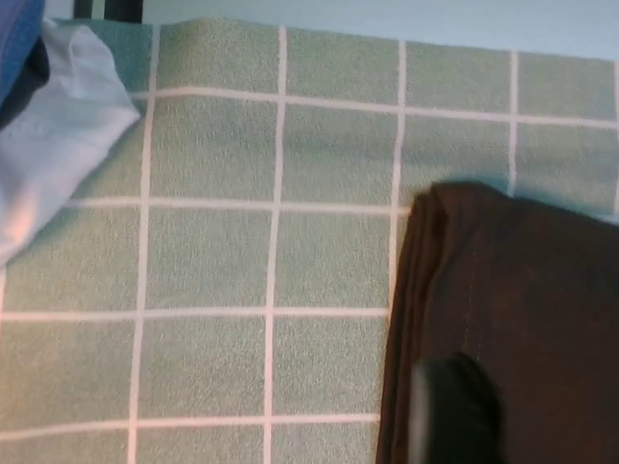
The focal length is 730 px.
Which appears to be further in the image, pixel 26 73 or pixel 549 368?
pixel 549 368

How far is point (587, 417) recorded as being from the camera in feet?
0.956

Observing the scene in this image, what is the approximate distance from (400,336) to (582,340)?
7.5 cm

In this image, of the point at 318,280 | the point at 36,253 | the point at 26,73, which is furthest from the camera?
the point at 318,280

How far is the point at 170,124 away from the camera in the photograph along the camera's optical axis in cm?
25.2

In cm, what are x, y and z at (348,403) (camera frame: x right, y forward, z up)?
(1.4, 26.8, -6.3)

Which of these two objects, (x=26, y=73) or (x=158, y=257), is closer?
(x=26, y=73)

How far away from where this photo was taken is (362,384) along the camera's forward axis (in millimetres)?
269

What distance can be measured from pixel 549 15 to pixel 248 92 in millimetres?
127

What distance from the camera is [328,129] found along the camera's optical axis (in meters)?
0.268

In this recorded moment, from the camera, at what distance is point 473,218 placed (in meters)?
0.279

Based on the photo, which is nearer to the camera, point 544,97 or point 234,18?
point 234,18

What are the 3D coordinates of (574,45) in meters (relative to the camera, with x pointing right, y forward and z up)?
(0.106, 0.296, 0.075)

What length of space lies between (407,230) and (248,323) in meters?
0.069

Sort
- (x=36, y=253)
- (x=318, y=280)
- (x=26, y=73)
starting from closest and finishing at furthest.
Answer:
1. (x=26, y=73)
2. (x=36, y=253)
3. (x=318, y=280)

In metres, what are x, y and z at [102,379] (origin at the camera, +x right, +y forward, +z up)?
(-0.070, 0.246, -0.050)

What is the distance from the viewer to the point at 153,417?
250 millimetres

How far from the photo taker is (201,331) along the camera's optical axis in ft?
0.837

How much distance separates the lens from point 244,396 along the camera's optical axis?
258 millimetres

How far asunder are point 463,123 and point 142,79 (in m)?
0.121

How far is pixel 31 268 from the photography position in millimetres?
240

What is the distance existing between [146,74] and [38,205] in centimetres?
5.9

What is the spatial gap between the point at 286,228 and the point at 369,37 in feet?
0.255
